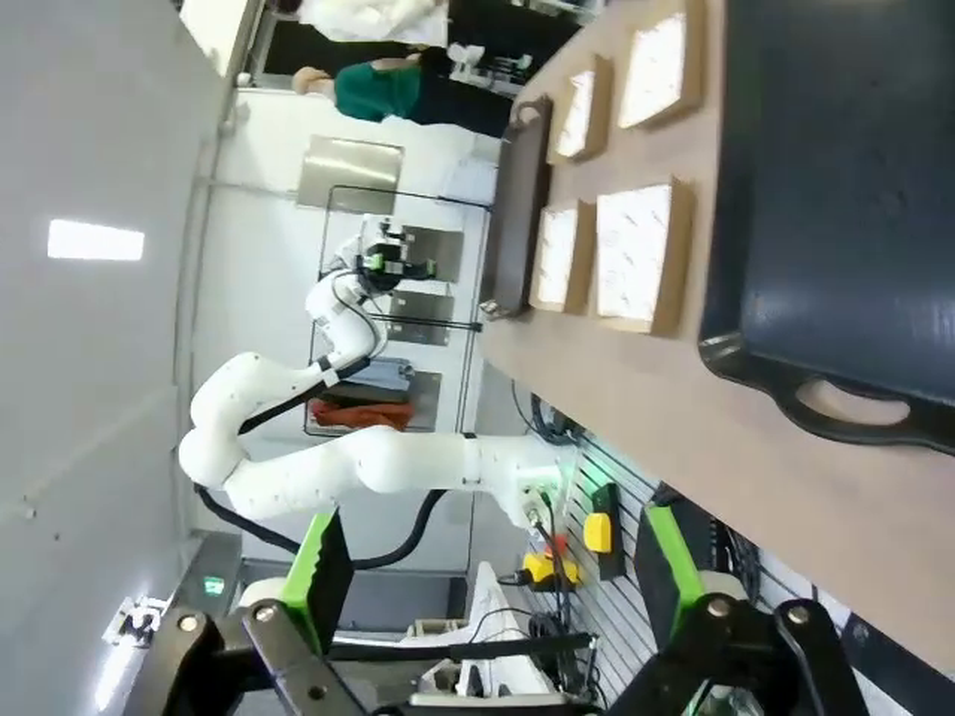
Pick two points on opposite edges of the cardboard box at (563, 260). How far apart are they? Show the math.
True size: about 14.1 cm
Edges: (557, 311), (571, 203)
Size in pixels = sqrt((571 - 557)^2 + (311 - 203)^2) = 109 px
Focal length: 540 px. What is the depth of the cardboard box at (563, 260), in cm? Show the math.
Distance = focal length * true size / size in pixels = 540 * 14.1 / 109 = 69.9 cm
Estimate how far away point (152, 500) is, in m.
3.361
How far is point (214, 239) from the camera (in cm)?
403.6
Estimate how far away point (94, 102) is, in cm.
193.9
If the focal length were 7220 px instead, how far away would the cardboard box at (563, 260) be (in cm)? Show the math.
Distance = focal length * true size / size in pixels = 7220 * 14.1 / 109 = 934.0 cm
